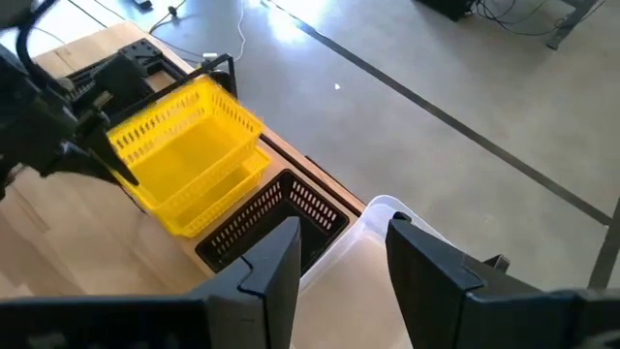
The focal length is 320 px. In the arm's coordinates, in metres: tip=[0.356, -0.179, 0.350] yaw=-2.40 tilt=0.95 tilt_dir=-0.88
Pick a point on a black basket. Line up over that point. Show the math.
Black basket: at (287, 198)
Going straight down, the gripper lands at: (302, 342)
Offset right in the image ≈ -0.030 m
Offset up in the image ≈ 0.189 m
Image right, in the arm's axes = (cos(yaw), sin(yaw)) = (cos(-2.40), sin(-2.40)) = (-0.737, -0.675)
Image up, in the arm's axes = (-sin(yaw), cos(yaw)) = (0.675, -0.737)
Move = offset right × image right + offset up × image up = -0.030 × (-0.737, -0.675) + 0.189 × (0.675, -0.737) = (0.150, -0.119) m
Target = tip + move = (0.356, -0.179) + (0.150, -0.119) = (0.506, -0.298) m
Distance to move = √(0.150² + (-0.119)²) = 0.191 m
Lined up before the move (within 0.02 m)? 0.191 ≥ 0.02, so no
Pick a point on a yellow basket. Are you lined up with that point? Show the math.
Yellow basket: at (186, 224)
Going straight down, the gripper lands at: (302, 342)
Offset right in the image ≈ -0.167 m
Offset up in the image ≈ 0.138 m
Image right, in the arm's axes = (cos(yaw), sin(yaw)) = (cos(-2.40), sin(-2.40)) = (-0.737, -0.675)
Image up, in the arm's axes = (-sin(yaw), cos(yaw)) = (0.675, -0.737)
Move = offset right × image right + offset up × image up = -0.167 × (-0.737, -0.675) + 0.138 × (0.675, -0.737) = (0.216, 0.011) m
Target = tip + move = (0.356, -0.179) + (0.216, 0.011) = (0.572, -0.168) m
Distance to move = √(0.216² + 0.011²) = 0.216 m
Lined up (within 0.02 m)? 0.216 ≥ 0.02, so no
